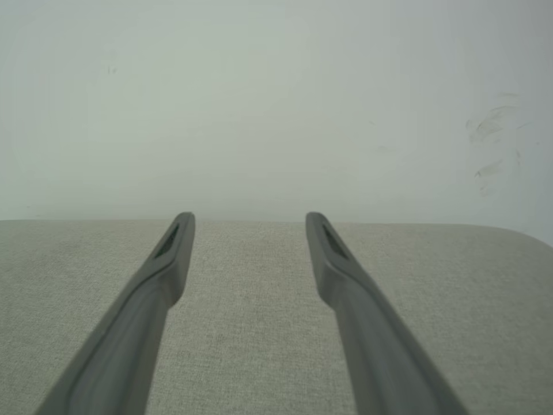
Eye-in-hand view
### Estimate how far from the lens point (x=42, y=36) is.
51.2 cm

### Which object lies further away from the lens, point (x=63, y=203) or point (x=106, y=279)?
Point (x=63, y=203)

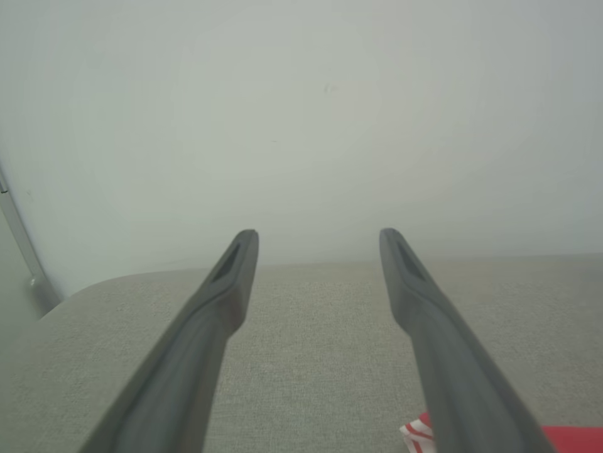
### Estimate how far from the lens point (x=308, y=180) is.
61.4 cm

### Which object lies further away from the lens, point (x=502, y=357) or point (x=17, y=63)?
Point (x=17, y=63)

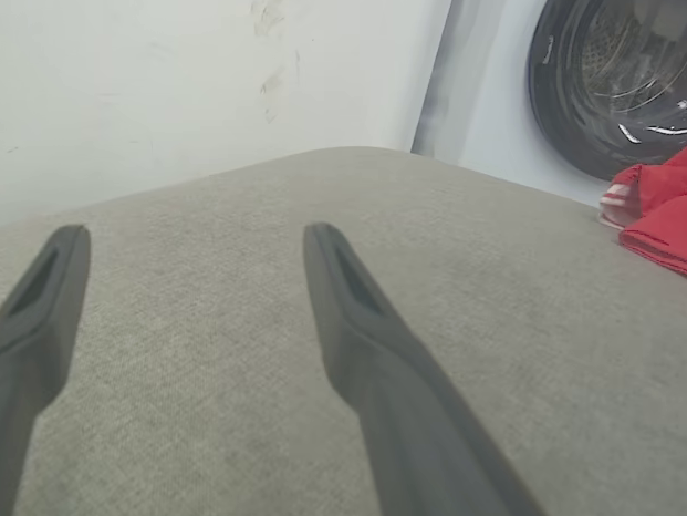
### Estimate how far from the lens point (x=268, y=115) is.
71.5 cm

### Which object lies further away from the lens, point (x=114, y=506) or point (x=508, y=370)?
Point (x=508, y=370)

